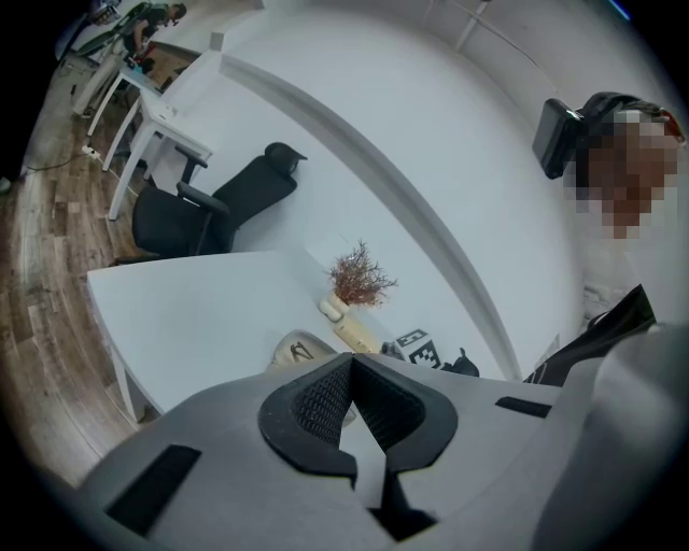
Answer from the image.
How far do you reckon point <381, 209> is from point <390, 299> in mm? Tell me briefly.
approx 601 mm

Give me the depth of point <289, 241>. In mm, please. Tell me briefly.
Close to 1004 mm.

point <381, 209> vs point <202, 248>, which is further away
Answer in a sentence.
The more distant is point <381, 209>.

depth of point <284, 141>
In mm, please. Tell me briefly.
Somewhere near 878 mm.

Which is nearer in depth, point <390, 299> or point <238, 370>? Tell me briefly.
point <238, 370>

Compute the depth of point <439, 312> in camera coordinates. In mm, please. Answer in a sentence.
Its depth is about 1110 mm.

